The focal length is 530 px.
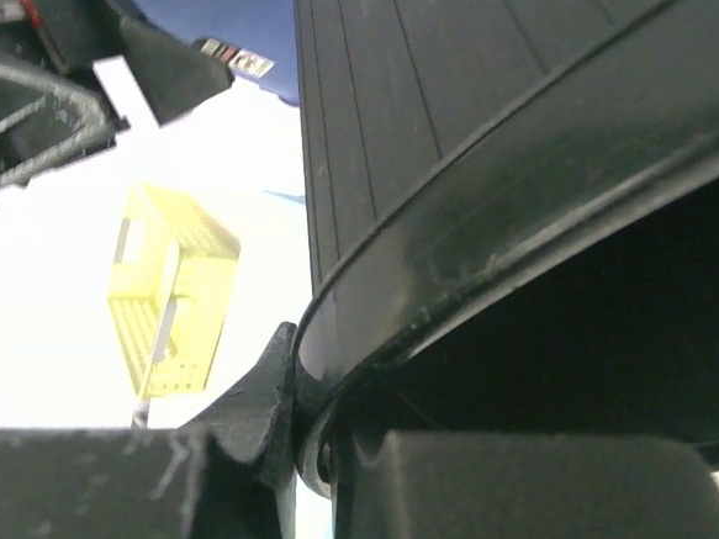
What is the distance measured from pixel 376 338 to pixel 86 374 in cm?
91.7

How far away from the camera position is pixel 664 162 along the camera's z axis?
56mm

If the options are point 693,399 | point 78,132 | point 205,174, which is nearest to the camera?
point 693,399

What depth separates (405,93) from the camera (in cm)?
11.8

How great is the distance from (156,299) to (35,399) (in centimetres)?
24.9

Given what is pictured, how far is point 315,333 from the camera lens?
0.095m

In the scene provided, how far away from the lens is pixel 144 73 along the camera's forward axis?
1.059ft

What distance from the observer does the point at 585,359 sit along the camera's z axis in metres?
0.199

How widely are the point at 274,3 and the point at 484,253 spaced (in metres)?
0.446

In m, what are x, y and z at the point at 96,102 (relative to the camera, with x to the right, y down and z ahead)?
(-0.116, -0.074, 0.226)

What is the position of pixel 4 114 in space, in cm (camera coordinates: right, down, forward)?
(-17.2, -7.6, 24.4)

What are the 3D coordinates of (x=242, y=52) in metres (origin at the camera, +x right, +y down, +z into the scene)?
(-0.103, -0.189, 0.456)

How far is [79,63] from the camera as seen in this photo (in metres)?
0.307

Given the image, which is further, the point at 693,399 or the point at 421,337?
the point at 693,399

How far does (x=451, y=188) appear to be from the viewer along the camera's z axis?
0.259 feet

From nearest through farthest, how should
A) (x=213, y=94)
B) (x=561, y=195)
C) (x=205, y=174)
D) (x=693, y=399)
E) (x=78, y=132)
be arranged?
(x=561, y=195) < (x=693, y=399) < (x=78, y=132) < (x=213, y=94) < (x=205, y=174)

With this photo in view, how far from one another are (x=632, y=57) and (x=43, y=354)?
3.057ft

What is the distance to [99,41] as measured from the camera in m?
0.321

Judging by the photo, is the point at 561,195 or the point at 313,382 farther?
the point at 313,382

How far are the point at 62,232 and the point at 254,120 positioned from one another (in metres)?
0.403

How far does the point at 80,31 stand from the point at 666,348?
0.349 metres

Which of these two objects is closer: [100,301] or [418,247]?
[418,247]

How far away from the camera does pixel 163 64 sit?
31.5cm
